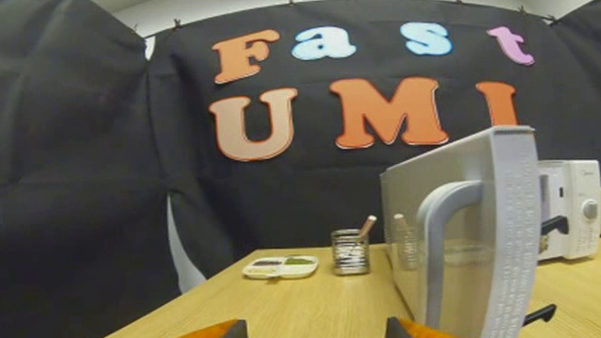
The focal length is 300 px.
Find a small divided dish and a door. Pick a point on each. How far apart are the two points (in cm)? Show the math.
Small divided dish: at (281, 267), depth ≈ 65.5 cm
Door: at (498, 239), depth ≈ 13.8 cm
Difference in the image plane ≈ 21.1 cm
Depth difference = 65.5 - 13.8 = 51.7 cm
Distance = sqrt(difference in the image plane^2 + depth difference^2) = sqrt(21.1^2 + 51.7^2) = 55.8 cm
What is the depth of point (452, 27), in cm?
94.8
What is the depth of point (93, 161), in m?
0.74
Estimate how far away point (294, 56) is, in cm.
103.1
